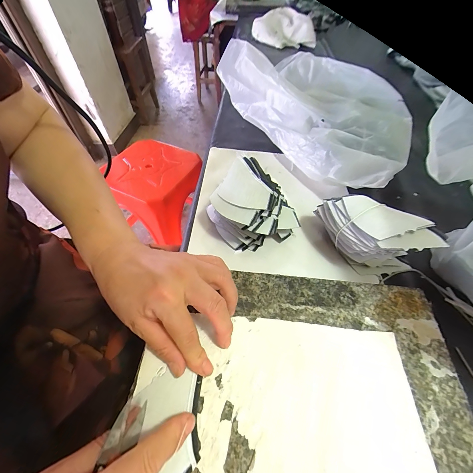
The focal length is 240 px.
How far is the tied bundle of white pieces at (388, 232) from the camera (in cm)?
30.7
